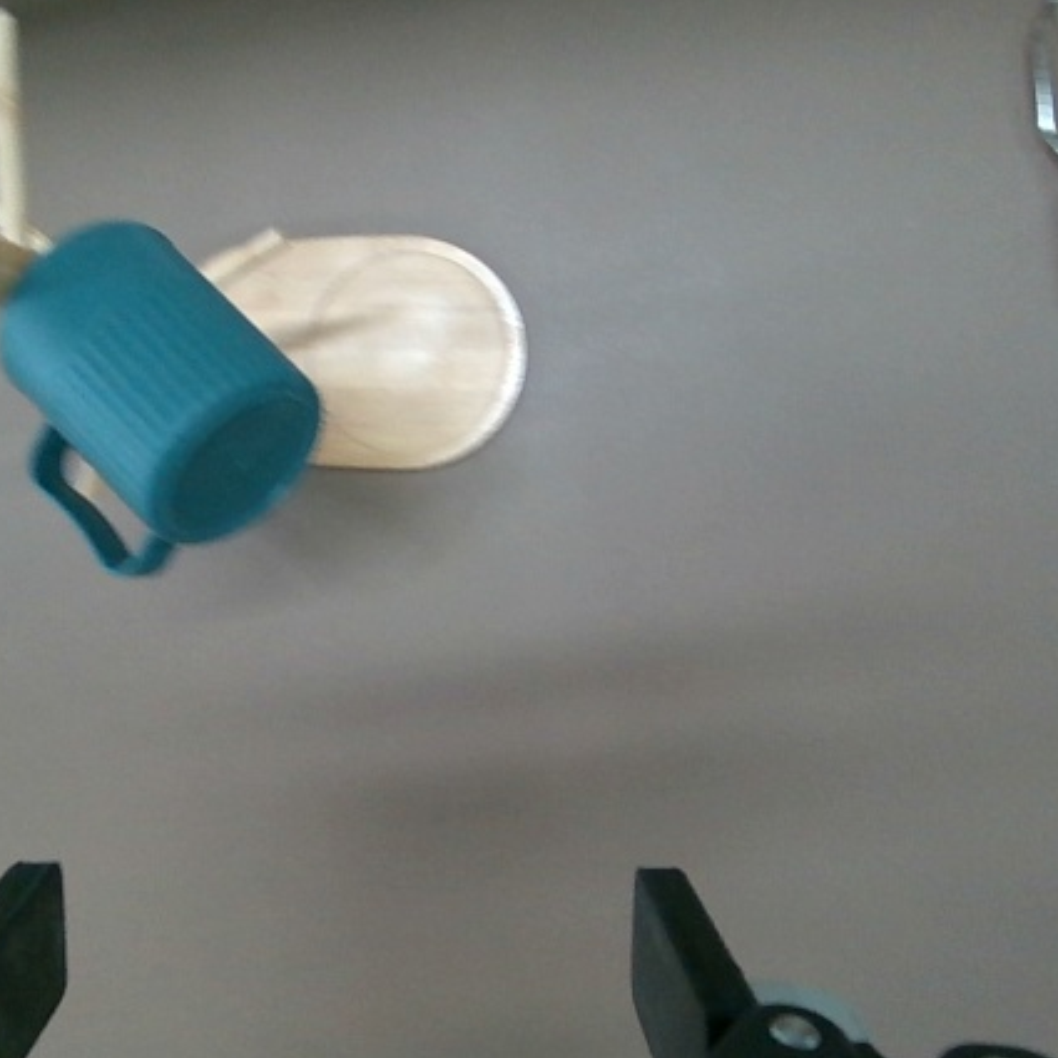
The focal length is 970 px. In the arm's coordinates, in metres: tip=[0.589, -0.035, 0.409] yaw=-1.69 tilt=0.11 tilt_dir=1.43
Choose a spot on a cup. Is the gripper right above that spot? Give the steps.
Cup: pixel (158, 411)
Going straight down, the gripper lands at: (476, 564)
Error right in the picture: about -0.091 m
Error up in the picture: about 0.087 m
Picture right, in the arm's axes = (cos(yaw), sin(yaw)) = (cos(-1.69), sin(-1.69)) = (-0.119, -0.993)
Picture up, in the arm's axes = (-sin(yaw), cos(yaw)) = (0.993, -0.119)
Move = error right * picture right + error up * picture up = -0.091 * (-0.119, -0.993) + 0.087 * (0.993, -0.119) = (0.097, 0.080) m
Goal = tip + move = (0.589, -0.035) + (0.097, 0.080) = (0.686, 0.045) m
Distance to move = sqrt(0.097^2 + 0.080^2) = 0.126 m
Lined up (within 0.02 m)? 0.126 >= 0.02, so no
